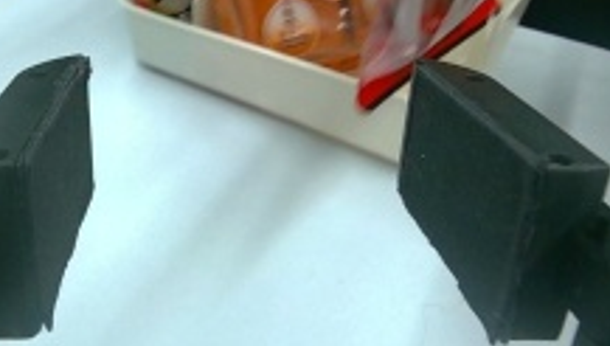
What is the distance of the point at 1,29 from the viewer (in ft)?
1.37

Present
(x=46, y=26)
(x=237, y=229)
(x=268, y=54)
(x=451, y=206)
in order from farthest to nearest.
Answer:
(x=46, y=26), (x=268, y=54), (x=237, y=229), (x=451, y=206)

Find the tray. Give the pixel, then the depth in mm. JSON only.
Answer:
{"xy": [319, 88], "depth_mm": 335}

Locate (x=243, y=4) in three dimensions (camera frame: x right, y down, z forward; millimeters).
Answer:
(-35, -95, 338)

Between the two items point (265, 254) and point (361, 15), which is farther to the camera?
point (361, 15)

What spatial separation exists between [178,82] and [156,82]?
0.049 feet

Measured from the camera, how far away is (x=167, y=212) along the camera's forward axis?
0.31 meters

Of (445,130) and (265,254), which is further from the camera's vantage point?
(265,254)

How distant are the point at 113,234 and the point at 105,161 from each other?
0.178ft

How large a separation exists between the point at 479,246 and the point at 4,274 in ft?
0.22

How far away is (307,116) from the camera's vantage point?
0.36 meters

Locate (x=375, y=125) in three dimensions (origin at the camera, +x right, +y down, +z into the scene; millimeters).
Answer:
(37, -26, 339)

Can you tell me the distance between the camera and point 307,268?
0.30m

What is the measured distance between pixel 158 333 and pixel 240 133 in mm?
140

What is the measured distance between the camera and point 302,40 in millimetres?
353

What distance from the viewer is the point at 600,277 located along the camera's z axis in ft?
0.27

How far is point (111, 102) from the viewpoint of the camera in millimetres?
371

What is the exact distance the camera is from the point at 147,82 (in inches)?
15.35
